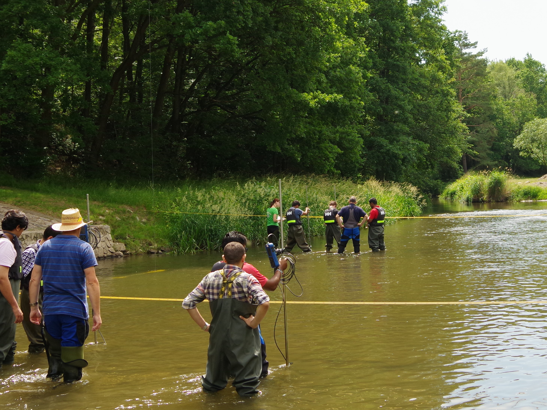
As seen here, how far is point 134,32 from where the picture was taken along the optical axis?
35246 mm

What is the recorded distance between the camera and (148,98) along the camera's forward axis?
3305cm

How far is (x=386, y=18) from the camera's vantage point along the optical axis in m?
44.7

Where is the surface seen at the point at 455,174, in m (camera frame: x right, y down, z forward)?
(22.59, -3.72, 75.01)

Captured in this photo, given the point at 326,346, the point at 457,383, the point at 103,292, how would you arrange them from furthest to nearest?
the point at 103,292
the point at 326,346
the point at 457,383

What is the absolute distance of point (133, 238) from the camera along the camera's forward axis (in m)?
20.0

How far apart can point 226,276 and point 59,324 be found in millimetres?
1841

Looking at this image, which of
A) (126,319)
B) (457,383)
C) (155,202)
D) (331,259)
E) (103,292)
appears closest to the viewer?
(457,383)

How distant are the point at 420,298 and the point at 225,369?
18.8 feet

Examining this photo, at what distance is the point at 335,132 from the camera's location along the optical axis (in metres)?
35.1

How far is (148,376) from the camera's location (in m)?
6.58

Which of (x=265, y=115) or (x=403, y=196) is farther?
(x=403, y=196)

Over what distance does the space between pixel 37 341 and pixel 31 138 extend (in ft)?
67.8

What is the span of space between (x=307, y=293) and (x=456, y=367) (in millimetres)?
5184

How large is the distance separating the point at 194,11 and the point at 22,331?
67.0 ft

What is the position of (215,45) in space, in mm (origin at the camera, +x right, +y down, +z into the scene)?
(-2306, -6366, 23965)

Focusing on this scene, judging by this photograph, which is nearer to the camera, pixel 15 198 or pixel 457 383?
pixel 457 383

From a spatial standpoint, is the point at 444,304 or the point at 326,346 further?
the point at 444,304

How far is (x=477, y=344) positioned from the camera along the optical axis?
24.4 feet

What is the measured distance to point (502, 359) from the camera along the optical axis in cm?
679

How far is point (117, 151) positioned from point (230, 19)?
854cm

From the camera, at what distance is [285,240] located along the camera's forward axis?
20.3 metres

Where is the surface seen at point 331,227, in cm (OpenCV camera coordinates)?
(186, 73, 1927)
